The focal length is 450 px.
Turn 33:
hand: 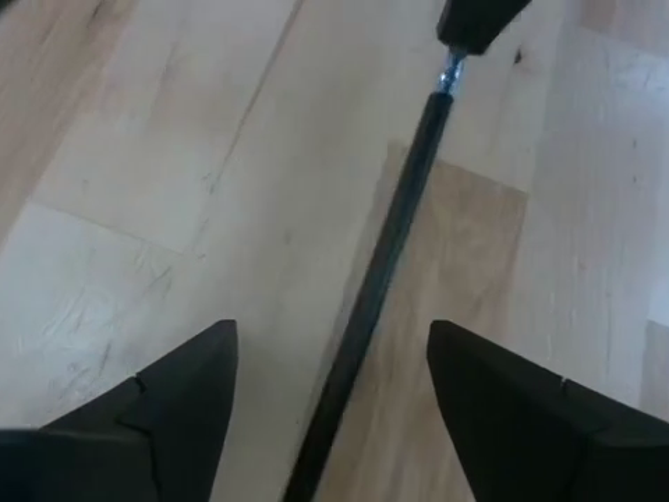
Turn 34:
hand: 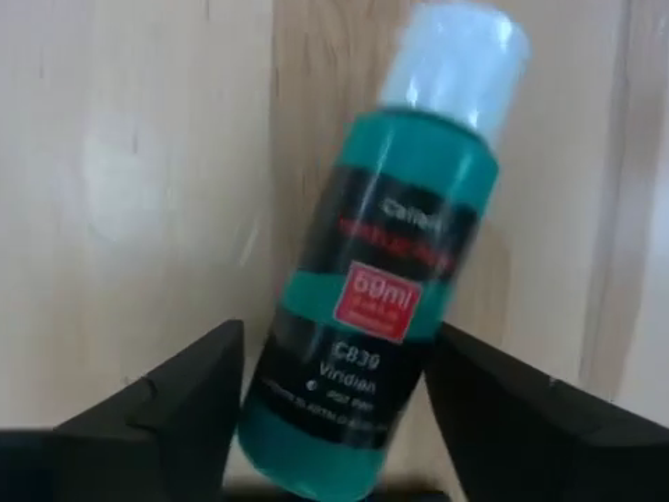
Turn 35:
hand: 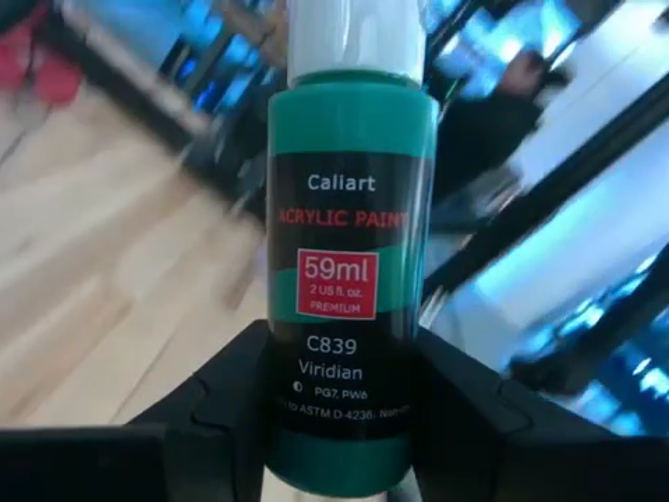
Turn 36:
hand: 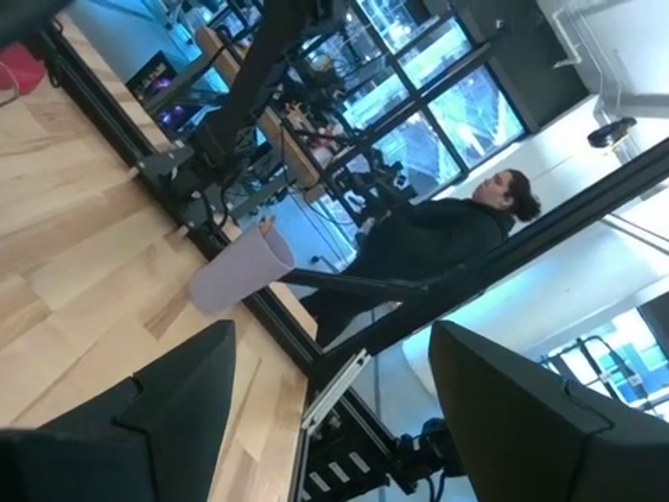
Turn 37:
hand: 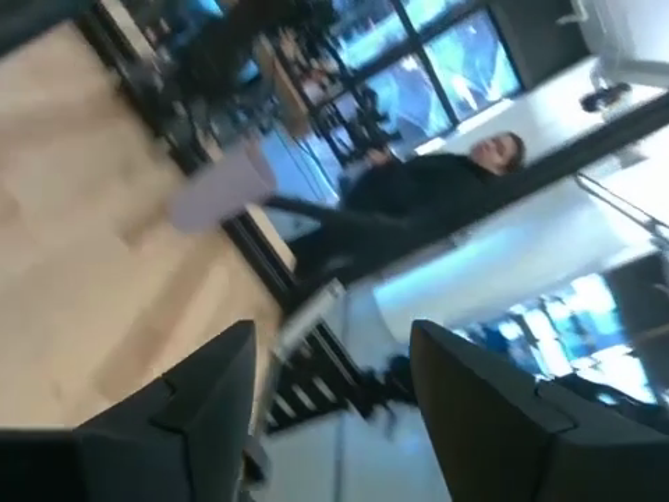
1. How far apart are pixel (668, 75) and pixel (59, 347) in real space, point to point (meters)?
4.361 meters
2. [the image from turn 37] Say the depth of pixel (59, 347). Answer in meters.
0.331 meters
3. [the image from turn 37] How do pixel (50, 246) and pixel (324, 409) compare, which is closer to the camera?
pixel (50, 246)
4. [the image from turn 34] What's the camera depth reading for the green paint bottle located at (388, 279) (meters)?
0.081 meters
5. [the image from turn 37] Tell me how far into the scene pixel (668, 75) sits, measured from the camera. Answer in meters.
3.501 meters
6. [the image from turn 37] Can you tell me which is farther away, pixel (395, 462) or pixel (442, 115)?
pixel (442, 115)
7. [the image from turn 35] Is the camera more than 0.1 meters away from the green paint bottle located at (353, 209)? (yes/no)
no
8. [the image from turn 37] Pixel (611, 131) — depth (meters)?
0.603 meters
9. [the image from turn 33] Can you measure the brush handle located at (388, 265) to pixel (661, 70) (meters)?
0.133 meters
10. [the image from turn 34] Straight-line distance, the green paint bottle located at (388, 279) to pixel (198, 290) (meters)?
0.056 meters
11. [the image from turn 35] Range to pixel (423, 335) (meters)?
0.096 meters
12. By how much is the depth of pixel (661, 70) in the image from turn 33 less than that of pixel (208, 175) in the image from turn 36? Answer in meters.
0.468 meters
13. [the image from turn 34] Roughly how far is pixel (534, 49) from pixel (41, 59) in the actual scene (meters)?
0.125 meters
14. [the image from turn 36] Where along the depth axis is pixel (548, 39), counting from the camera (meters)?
4.195 meters
